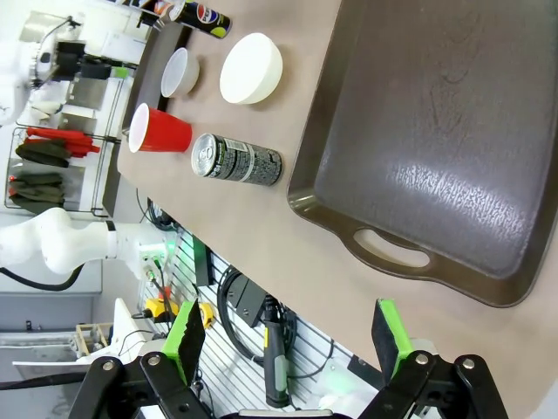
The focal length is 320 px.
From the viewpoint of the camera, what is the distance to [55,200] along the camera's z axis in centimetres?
299.1

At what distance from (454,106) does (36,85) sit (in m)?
0.708

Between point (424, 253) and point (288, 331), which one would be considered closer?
point (424, 253)

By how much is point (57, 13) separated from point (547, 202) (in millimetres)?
4131

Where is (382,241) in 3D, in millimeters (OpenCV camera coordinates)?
(103, 26, 316)

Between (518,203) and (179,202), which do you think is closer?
(518,203)

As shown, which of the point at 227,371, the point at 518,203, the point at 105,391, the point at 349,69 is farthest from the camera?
the point at 227,371

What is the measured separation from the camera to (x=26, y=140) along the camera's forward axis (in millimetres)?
2593

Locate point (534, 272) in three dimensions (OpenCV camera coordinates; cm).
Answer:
(19.9, 4.5, 19.3)

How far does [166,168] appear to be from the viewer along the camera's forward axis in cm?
68.7

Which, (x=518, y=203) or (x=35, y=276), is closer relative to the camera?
(x=518, y=203)

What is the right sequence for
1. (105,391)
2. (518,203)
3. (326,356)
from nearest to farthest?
1. (105,391)
2. (518,203)
3. (326,356)

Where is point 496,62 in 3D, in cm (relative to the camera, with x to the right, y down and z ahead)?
(20.7, -15.0, 23.2)

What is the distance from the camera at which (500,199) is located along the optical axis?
235 mm

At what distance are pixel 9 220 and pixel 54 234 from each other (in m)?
3.225

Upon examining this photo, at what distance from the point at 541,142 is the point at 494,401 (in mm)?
245

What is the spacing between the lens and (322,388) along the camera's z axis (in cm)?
52.0

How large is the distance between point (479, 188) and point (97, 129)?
3975 millimetres

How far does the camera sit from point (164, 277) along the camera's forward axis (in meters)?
0.922

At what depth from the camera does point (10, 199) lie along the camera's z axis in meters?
2.620

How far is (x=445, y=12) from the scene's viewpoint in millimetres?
265

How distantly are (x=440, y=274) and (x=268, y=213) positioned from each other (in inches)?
9.92

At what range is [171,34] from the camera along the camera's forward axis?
755mm
